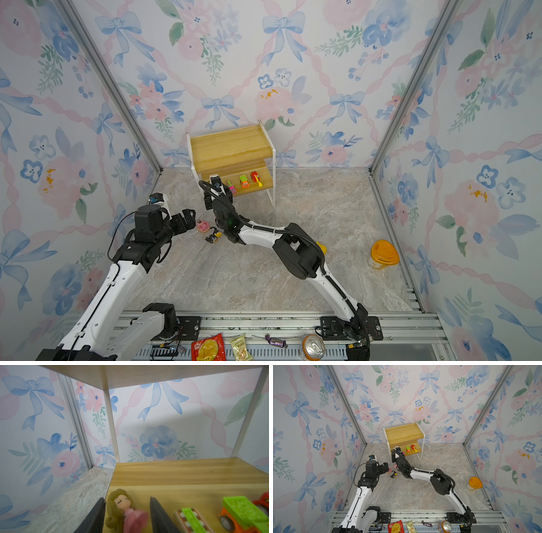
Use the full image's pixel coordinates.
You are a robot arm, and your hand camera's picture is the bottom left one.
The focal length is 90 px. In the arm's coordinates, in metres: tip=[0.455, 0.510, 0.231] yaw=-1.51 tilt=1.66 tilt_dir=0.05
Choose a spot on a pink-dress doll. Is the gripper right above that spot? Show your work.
Pink-dress doll: at (123, 510)
Spot straight below the gripper: (128, 517)
Gap right in the picture ≈ -0.005 m
Gap up in the picture ≈ 0.009 m
Picture right, in the arm's axes = (cos(yaw), sin(yaw)) = (cos(-1.51), sin(-1.51)) = (0.061, -0.998)
Picture up, in the arm's axes = (-sin(yaw), cos(yaw)) = (0.998, 0.061)
Move = gap right · picture right + gap up · picture up = -0.005 · (0.061, -0.998) + 0.009 · (0.998, 0.061) = (0.009, 0.006) m
Goal = tip + move = (0.455, 0.510) + (0.009, 0.006) = (0.464, 0.516) m
Distance to move = √(0.009² + 0.006²) = 0.011 m
Lined up (within 0.02 m)? 0.011 < 0.02, so yes
